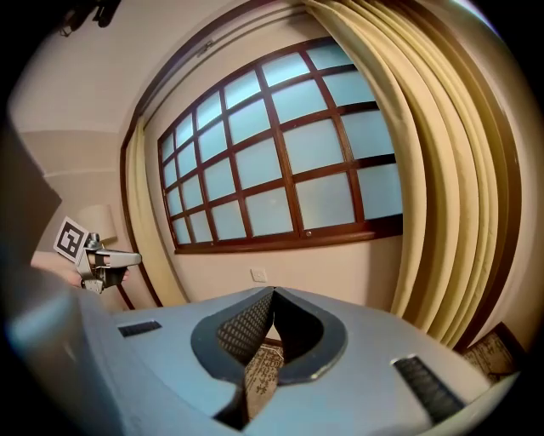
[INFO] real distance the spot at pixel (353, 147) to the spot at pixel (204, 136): 34.4 in
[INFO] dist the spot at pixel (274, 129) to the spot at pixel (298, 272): 28.8 in
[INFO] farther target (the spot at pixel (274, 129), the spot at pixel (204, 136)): the spot at pixel (204, 136)
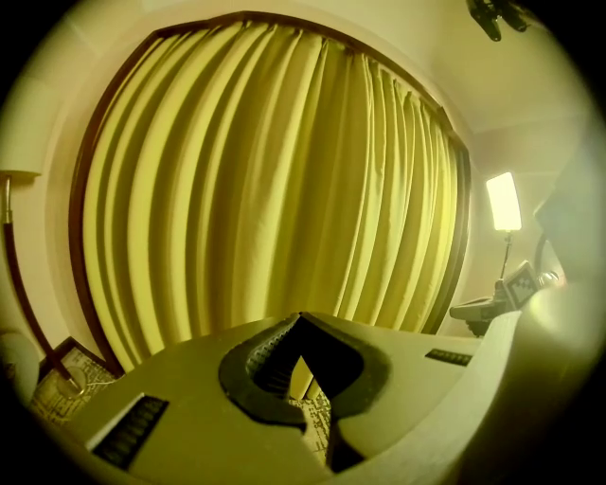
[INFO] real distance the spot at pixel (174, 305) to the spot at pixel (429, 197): 63.6 in
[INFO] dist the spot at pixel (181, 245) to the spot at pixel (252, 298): 13.6 in
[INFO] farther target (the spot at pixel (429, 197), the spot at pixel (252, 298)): the spot at pixel (429, 197)
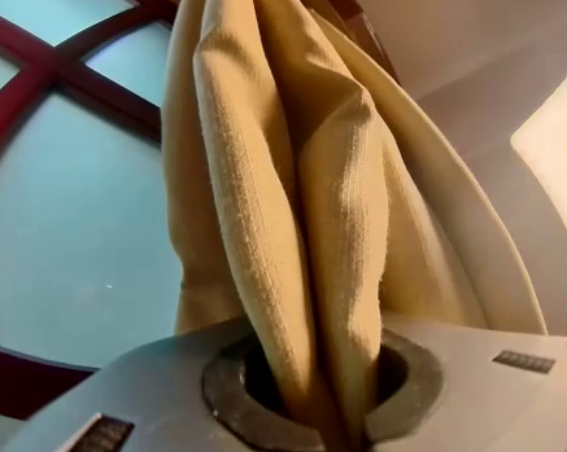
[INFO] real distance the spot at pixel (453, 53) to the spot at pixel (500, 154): 32.0 in
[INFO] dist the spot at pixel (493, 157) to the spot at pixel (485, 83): 25.2 in
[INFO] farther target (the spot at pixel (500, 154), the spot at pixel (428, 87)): the spot at pixel (428, 87)
